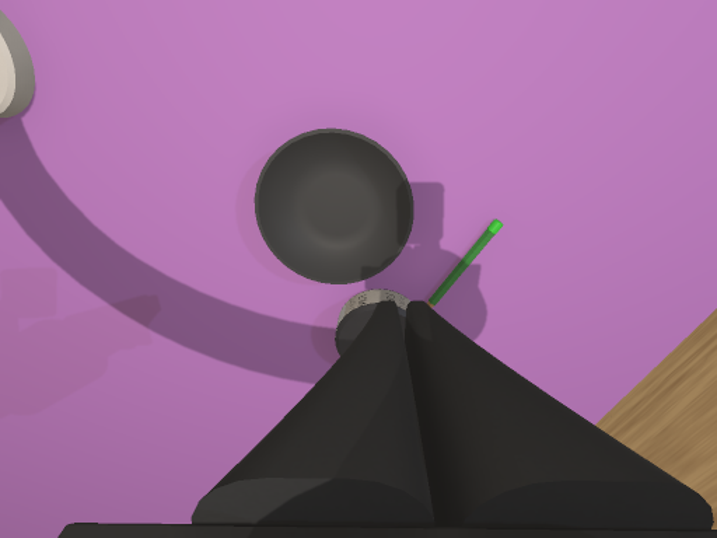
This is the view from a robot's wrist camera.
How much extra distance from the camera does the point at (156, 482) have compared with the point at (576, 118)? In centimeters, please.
23.2
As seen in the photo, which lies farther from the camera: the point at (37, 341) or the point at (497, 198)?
point at (37, 341)
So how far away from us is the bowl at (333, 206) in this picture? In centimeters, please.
31.6
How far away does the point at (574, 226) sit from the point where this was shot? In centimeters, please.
31.4
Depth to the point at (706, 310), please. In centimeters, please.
34.2
